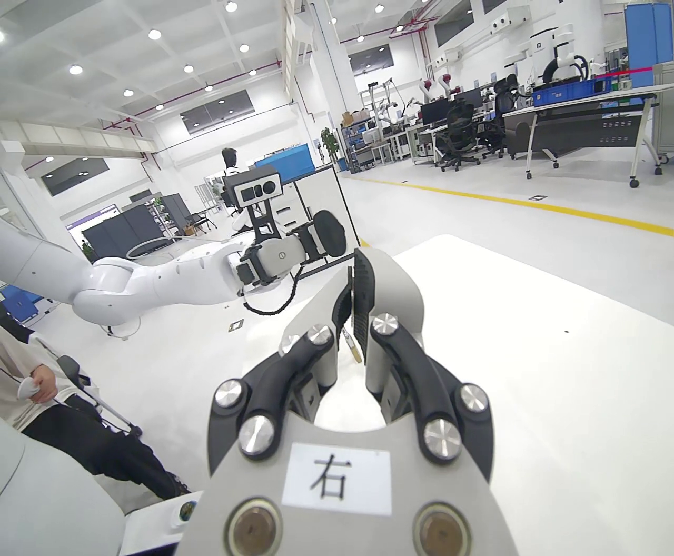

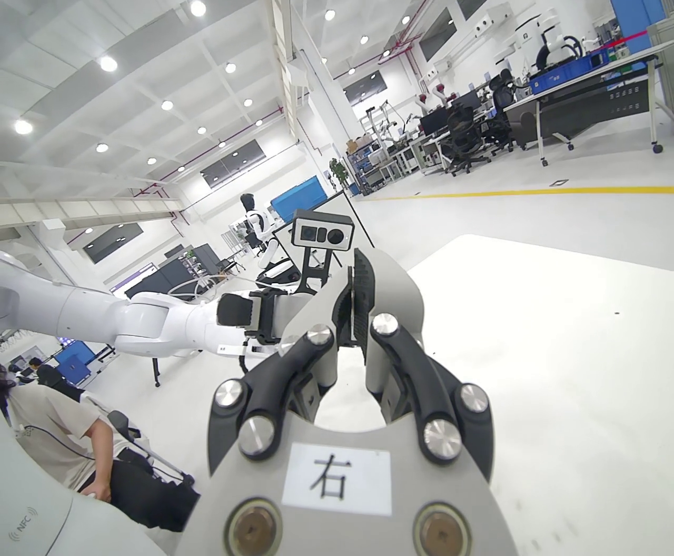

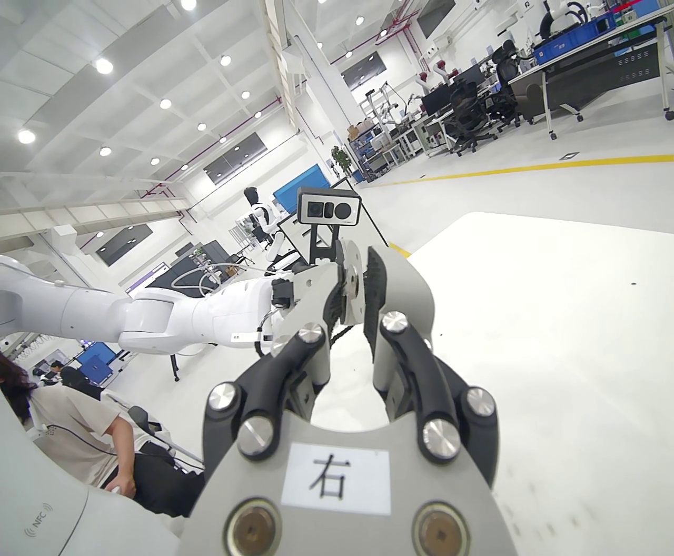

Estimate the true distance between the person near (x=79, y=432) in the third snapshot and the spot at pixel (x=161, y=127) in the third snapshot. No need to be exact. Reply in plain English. Looks like 5.7 m.
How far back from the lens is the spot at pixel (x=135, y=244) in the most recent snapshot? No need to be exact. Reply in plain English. It's 5.8 m away.
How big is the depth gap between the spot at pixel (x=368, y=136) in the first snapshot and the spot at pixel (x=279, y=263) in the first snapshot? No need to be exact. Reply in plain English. About 5.2 m further away.
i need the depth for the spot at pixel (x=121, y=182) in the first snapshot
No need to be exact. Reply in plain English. Roughly 5.7 m.
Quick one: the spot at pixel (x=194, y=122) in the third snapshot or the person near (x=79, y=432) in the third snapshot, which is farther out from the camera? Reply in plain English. I'd go with the spot at pixel (x=194, y=122) in the third snapshot.
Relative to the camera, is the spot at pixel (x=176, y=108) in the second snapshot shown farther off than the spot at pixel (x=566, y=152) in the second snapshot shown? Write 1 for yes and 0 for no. 1
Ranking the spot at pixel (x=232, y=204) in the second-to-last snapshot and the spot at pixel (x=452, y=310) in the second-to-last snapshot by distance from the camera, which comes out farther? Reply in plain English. The spot at pixel (x=232, y=204) in the second-to-last snapshot is the farther one.
